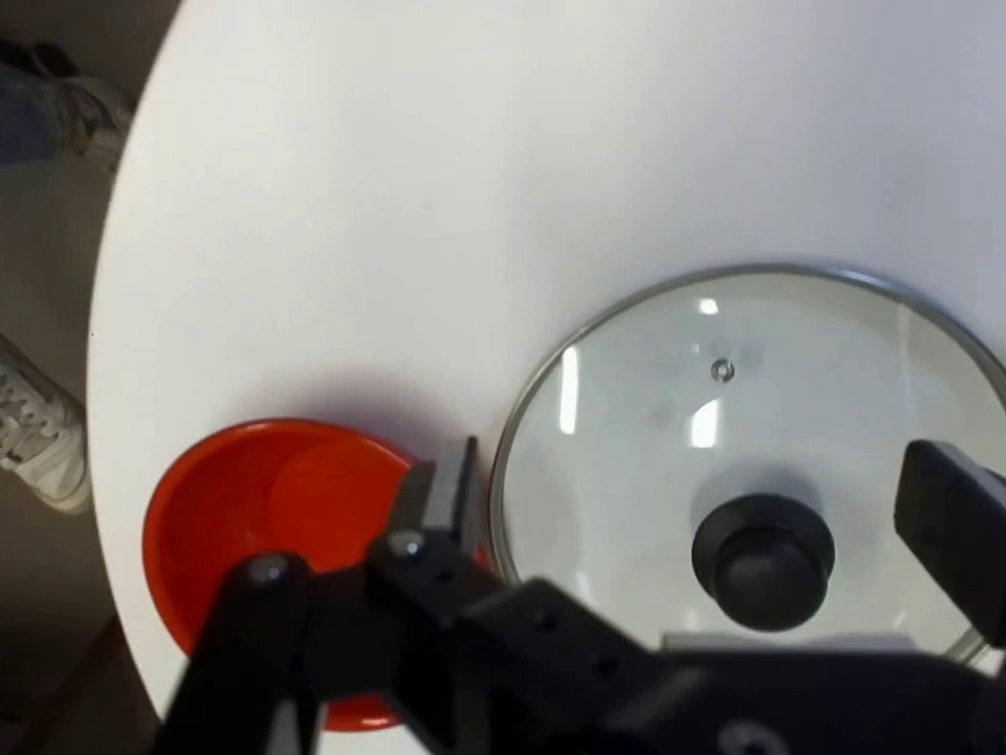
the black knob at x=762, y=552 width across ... 5.7 centimeters
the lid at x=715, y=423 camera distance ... 35.4 centimeters
